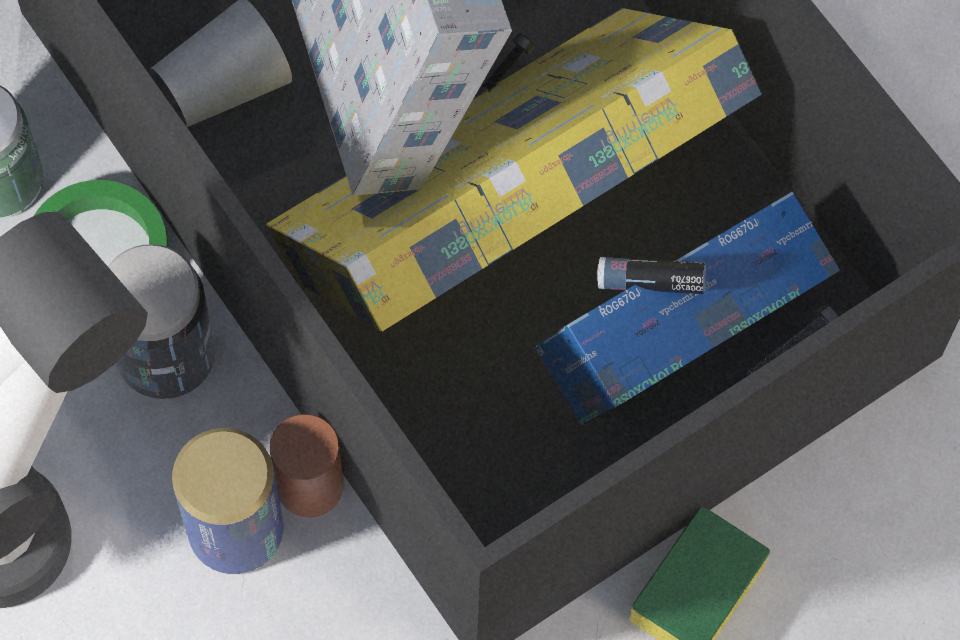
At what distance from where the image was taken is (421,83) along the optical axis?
1.71m

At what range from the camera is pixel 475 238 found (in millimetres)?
1793

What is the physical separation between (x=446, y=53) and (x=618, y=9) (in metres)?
0.38

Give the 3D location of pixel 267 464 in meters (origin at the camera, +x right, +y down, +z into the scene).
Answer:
(-0.138, 0.094, 1.773)

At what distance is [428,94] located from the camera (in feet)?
5.65

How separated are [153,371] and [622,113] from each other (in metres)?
0.36

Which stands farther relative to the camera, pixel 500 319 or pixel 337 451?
pixel 500 319

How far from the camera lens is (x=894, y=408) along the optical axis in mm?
1921

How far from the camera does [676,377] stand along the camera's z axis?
1925 mm

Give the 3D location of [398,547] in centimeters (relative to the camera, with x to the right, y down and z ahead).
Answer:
(-5.6, 15.5, 186.2)

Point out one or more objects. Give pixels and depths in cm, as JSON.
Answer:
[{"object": "can", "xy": [228, 500], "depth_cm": 176.2}, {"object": "box", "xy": [687, 322], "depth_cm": 181.2}]

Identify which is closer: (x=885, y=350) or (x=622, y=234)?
(x=885, y=350)

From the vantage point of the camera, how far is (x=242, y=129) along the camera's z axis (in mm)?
1992

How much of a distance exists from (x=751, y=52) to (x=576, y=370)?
26.9 cm

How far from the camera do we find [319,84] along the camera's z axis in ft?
6.06

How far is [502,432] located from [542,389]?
1.68 inches

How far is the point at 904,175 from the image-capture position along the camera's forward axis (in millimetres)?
1786
